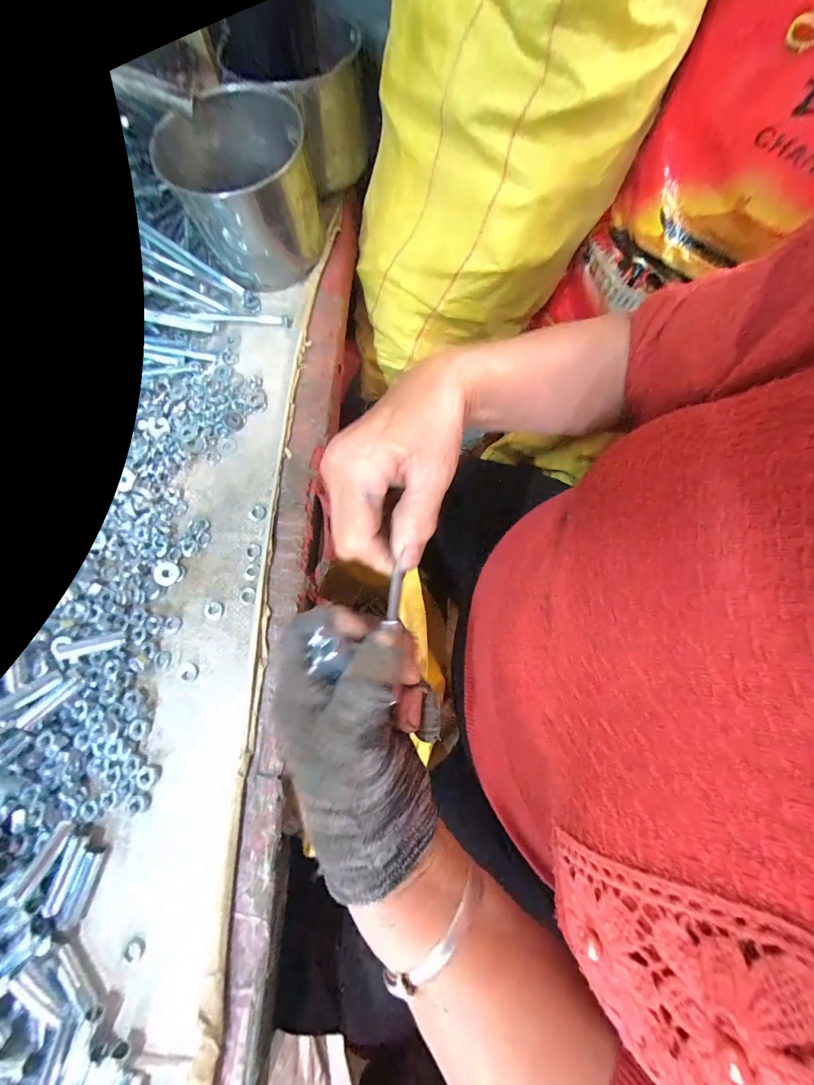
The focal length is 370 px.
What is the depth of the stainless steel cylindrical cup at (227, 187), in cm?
36.1
